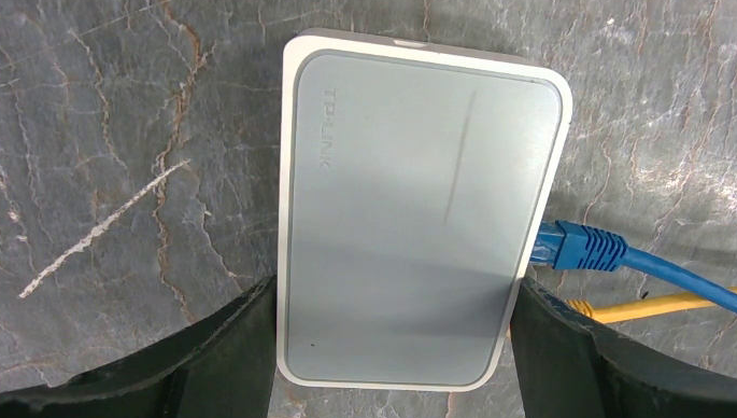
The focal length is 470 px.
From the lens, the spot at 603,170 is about 15 centimetres away.
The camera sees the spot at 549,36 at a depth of 13 centimetres.
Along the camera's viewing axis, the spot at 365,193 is 12 centimetres out.
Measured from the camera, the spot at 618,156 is 15 centimetres away.
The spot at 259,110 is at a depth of 13 centimetres.
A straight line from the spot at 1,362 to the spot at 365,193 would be 14 centimetres long.
